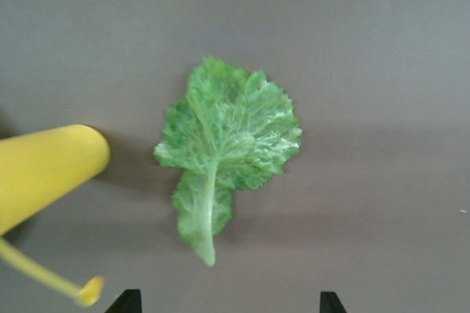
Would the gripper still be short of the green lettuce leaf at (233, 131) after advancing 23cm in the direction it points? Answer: no
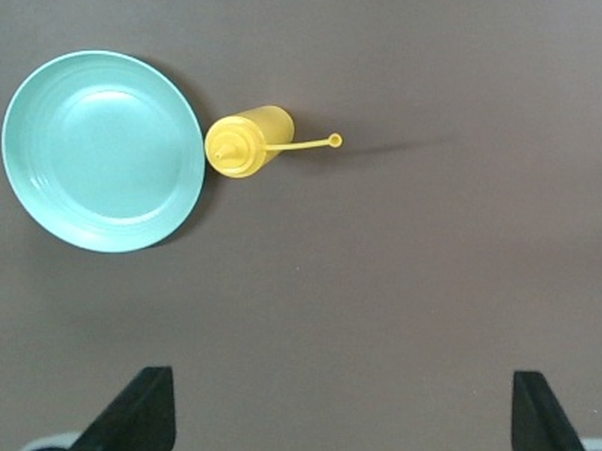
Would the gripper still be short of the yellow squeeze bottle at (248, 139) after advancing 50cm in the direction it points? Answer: no
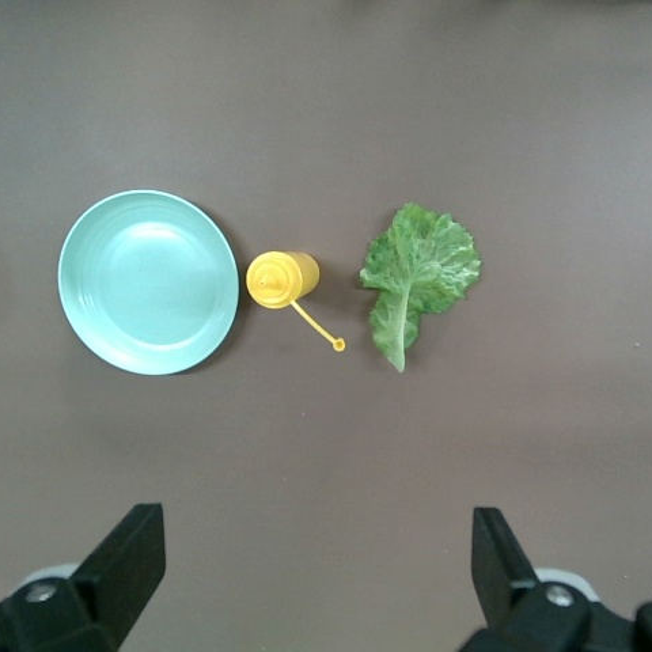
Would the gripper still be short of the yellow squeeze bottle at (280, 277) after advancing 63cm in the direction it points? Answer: no
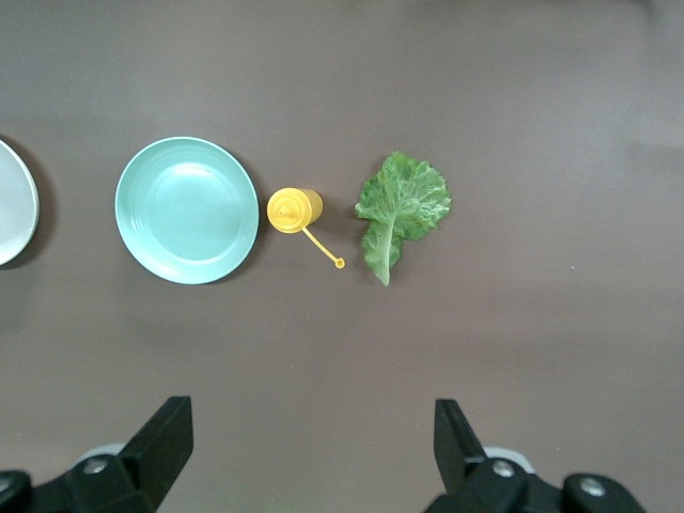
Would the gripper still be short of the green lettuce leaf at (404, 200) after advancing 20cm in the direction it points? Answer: yes
